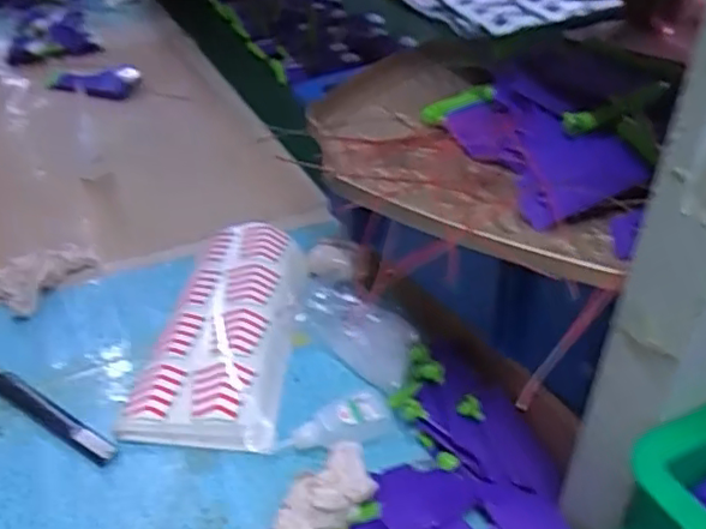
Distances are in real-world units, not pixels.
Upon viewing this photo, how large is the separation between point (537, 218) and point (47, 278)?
1.347 feet

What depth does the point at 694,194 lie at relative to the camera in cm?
27.9

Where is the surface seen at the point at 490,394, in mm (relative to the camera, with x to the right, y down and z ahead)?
(90, 85, 475)

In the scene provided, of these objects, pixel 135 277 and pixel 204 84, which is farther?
pixel 204 84

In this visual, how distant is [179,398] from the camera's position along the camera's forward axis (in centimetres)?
49.6

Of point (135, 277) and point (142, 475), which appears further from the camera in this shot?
point (135, 277)

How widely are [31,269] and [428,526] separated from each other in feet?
1.265

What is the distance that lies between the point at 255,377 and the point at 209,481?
0.077 m

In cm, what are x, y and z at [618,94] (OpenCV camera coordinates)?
(16.4, -10.5, 44.3)

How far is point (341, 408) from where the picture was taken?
0.484m

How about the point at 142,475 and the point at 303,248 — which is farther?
the point at 303,248

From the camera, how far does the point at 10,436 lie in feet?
1.585

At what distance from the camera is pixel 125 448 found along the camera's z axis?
0.475 metres

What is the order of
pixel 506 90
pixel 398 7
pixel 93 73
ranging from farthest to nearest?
pixel 398 7 → pixel 93 73 → pixel 506 90

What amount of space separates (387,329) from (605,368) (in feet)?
0.700

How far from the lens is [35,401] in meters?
0.503

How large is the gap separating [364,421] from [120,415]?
16.3cm

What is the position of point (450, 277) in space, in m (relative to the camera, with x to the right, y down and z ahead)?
(0.052, 0.007, 0.384)

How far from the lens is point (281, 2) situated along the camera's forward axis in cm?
107.6

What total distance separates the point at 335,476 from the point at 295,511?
3.0cm

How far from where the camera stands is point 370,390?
503mm

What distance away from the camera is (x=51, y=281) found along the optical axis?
601mm

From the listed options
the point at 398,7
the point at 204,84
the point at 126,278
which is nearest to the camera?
the point at 126,278
